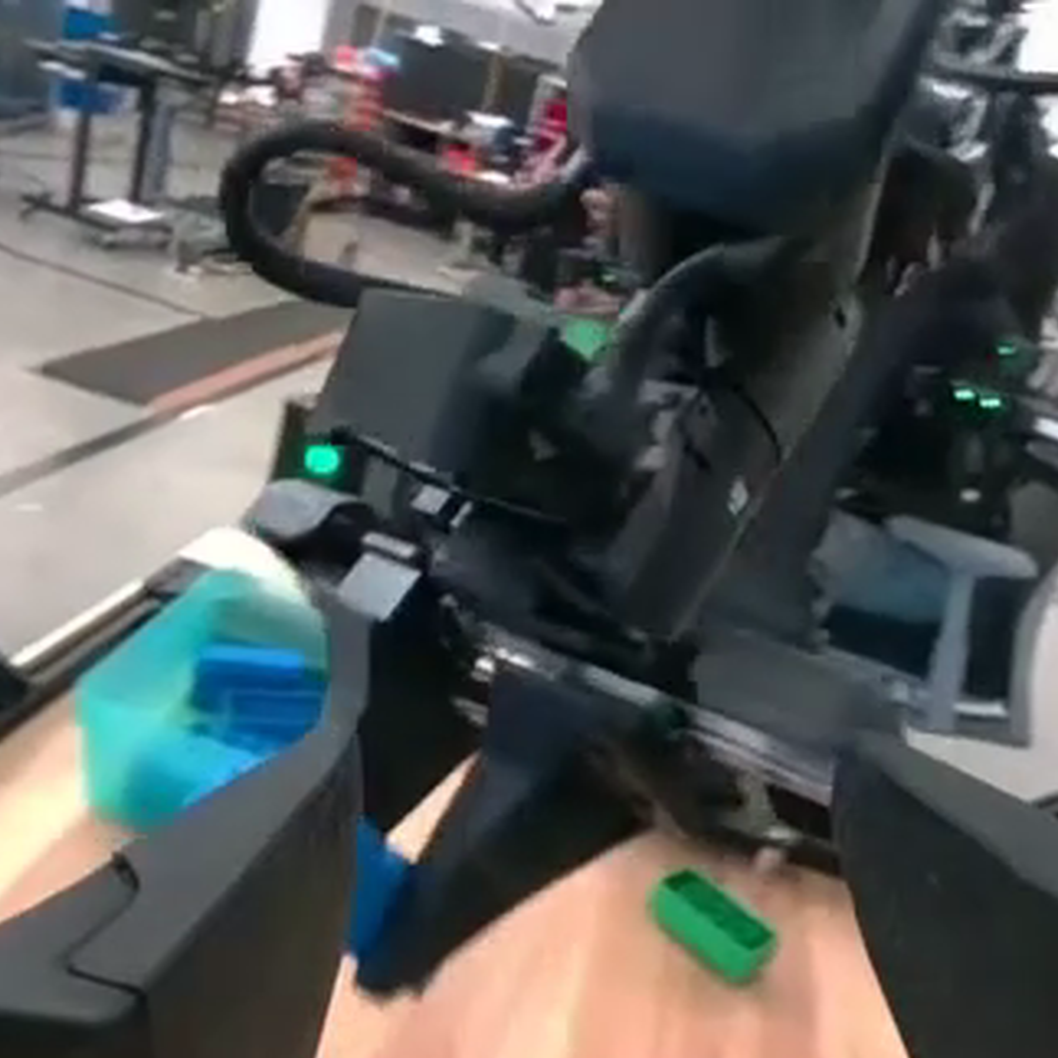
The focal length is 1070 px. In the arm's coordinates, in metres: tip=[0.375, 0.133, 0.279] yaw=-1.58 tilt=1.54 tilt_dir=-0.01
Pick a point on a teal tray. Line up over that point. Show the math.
Teal tray: at (139, 751)
Spot straight below the gripper: below the image
Gap right in the image ≈ -0.137 m
Gap up in the image ≈ 0.346 m
Image right, in the arm's axes = (cos(yaw), sin(yaw)) = (cos(-1.58), sin(-1.58)) = (-0.009, -1.000)
Image up, in the arm's axes = (-sin(yaw), cos(yaw)) = (1.000, -0.009)
Move = gap right × image right + gap up × image up = -0.137 × (-0.009, -1.000) + 0.346 × (1.000, -0.009) = (0.347, 0.134) m
Goal = tip + move = (0.375, 0.133) + (0.347, 0.134) = (0.722, 0.267) m
Distance to move = √(0.347² + 0.134²) = 0.372 m
Already lined up (within 0.02 m)? 0.372 ≥ 0.02, so no
